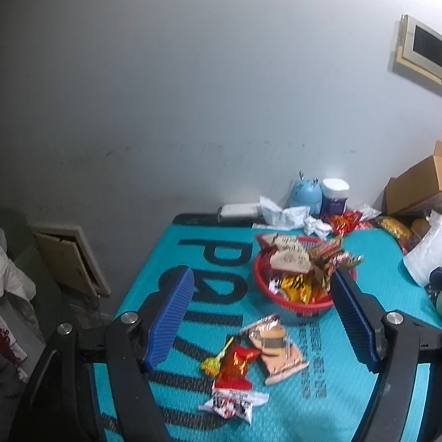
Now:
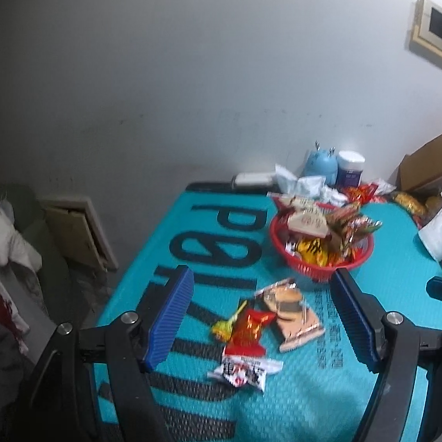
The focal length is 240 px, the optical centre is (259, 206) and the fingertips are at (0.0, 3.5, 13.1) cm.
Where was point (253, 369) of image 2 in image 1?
[240, 403]
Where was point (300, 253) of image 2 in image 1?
[284, 290]
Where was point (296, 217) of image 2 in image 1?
[279, 255]
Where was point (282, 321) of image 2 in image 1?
[267, 357]
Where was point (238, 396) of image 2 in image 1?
[228, 425]
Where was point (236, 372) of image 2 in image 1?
[224, 405]
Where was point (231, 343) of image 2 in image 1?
[220, 378]
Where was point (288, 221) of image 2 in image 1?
[271, 260]
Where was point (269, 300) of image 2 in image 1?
[254, 337]
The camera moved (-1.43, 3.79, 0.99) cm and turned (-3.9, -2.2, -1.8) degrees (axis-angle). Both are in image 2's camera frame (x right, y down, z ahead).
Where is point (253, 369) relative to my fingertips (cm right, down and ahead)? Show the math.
Same point in image 1: (240, 403)
Lens distortion: too large to triangulate
Depth ≈ 21.7 cm
Right of the camera ≈ -0.7 cm
Down from the camera ≈ 17.7 cm
Offset = (right, down, depth) - fingertips = (-0.7, 17.7, 21.7) - (0.0, 3.5, 13.1) = (-0.7, 14.2, 8.6) cm
If I closed now, would that point be between the fingertips? no
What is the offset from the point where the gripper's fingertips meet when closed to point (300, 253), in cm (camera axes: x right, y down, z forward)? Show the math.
Same point in image 1: (284, 290)
Lens distortion: too large to triangulate
Depth ≈ 37.2 cm
Right of the camera ≈ 6.6 cm
Down from the camera ≈ 7.4 cm
Offset = (right, down, depth) - fingertips = (6.6, 7.4, 37.2) - (0.0, 3.5, 13.1) = (6.6, 3.9, 24.1) cm
If I closed now, would that point be between the fingertips? no
